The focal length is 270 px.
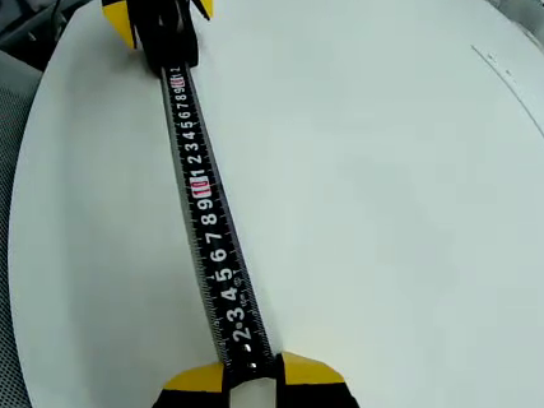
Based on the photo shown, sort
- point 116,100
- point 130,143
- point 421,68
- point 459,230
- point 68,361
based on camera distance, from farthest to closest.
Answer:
point 421,68 → point 116,100 → point 130,143 → point 459,230 → point 68,361

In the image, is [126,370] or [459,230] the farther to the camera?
[459,230]

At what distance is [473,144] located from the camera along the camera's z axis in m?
0.180

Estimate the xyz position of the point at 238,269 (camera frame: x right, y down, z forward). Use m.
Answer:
(-0.016, 0.031, 0.126)

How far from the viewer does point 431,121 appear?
0.185 meters

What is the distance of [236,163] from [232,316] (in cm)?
9.1

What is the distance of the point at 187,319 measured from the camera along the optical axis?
126 millimetres

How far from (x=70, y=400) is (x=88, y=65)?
317 mm

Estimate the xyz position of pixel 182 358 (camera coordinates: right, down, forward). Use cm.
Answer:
(-4.6, 7.9, 11.7)

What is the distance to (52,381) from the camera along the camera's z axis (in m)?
0.101

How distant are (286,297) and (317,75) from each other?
16.9 cm

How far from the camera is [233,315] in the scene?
114mm

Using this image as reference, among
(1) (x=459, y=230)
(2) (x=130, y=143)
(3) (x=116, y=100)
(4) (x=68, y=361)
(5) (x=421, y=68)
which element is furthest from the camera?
(5) (x=421, y=68)

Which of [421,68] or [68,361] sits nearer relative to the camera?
[68,361]

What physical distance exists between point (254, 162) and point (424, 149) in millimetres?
124

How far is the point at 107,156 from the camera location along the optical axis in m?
0.167

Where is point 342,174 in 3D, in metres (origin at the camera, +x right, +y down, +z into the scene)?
(0.043, -0.019, 0.162)

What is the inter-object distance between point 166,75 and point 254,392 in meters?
0.223

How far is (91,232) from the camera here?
14.4 cm

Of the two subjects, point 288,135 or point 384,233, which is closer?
point 384,233

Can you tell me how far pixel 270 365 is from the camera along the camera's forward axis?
0.105 m

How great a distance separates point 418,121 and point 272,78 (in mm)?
119

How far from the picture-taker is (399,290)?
0.438ft
